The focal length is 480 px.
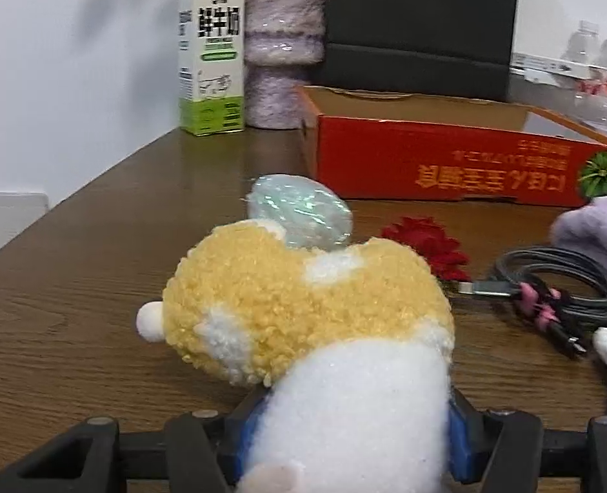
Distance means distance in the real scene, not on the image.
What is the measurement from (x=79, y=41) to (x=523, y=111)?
29.47 inches

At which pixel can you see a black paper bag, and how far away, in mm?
(422, 8), 573 mm

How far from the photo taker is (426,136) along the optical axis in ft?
1.254

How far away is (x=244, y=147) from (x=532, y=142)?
0.327 m

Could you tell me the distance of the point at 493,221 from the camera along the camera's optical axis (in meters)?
0.380

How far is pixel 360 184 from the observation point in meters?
0.400

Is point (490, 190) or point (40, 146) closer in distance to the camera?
point (490, 190)

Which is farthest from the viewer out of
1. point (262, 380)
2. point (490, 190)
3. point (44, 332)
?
point (490, 190)

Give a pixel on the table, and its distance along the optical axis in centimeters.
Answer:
(55, 321), 23.6 centimeters

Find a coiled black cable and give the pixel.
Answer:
(555, 288)

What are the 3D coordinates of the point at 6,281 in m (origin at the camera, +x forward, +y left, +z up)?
(0.273, 0.196, -0.020)

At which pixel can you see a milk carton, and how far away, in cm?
[213,53], 58.5 cm

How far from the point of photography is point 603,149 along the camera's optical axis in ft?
1.299

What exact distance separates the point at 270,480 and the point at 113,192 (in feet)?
1.257

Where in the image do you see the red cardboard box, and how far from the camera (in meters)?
(461, 166), 0.397 meters

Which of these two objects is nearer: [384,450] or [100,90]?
[384,450]

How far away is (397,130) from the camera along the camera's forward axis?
378 millimetres

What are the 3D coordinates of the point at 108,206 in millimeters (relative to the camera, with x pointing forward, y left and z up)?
(387, 167, 35)

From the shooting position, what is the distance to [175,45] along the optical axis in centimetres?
73.7

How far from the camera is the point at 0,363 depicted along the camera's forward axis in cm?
20.0

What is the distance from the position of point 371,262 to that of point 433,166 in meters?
0.275

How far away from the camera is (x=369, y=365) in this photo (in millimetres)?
118

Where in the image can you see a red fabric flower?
(426, 246)
